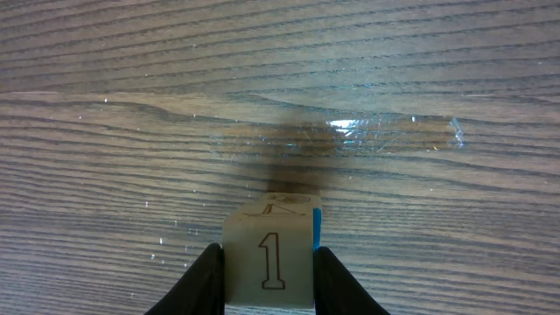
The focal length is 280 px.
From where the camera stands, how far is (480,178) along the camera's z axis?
0.141 metres

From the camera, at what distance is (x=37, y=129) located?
0.170 m

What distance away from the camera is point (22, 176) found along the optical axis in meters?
0.172

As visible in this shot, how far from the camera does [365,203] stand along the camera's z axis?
5.83 inches

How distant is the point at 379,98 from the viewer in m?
0.145

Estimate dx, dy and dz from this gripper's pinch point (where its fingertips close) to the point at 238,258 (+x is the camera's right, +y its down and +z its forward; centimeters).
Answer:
(-1.2, -0.4, -0.8)

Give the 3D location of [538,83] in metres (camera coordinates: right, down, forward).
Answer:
(0.126, -0.035, 0.136)

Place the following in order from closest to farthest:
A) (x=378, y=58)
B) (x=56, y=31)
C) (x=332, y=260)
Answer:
(x=332, y=260), (x=378, y=58), (x=56, y=31)

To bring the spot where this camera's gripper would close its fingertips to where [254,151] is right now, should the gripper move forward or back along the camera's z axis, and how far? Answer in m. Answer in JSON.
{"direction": "forward", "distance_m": 0.059}

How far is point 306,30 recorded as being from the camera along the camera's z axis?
5.84 inches

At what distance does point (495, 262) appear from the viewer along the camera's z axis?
142mm

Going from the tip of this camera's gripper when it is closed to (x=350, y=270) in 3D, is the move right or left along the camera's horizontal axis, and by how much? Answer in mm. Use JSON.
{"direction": "right", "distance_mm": 39}

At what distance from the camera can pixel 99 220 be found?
16.7 cm

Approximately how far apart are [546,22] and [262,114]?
144 mm

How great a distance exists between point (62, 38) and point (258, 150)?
0.134 meters

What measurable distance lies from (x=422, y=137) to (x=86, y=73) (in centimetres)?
19.1

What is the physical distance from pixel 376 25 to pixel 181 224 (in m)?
0.150

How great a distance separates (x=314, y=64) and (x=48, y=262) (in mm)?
197

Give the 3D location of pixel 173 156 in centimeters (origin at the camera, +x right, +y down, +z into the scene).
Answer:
(-5.9, 0.0, 16.0)

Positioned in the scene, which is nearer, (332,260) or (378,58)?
(332,260)

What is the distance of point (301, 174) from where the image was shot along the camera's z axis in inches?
5.97

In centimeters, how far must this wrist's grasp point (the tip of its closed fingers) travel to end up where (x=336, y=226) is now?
6.4

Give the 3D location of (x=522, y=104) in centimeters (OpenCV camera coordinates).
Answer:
(12.0, -2.5, 13.7)

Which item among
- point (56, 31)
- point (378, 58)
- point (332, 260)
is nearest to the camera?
point (332, 260)

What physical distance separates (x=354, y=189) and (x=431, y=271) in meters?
0.058

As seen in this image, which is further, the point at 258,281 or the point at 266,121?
the point at 266,121
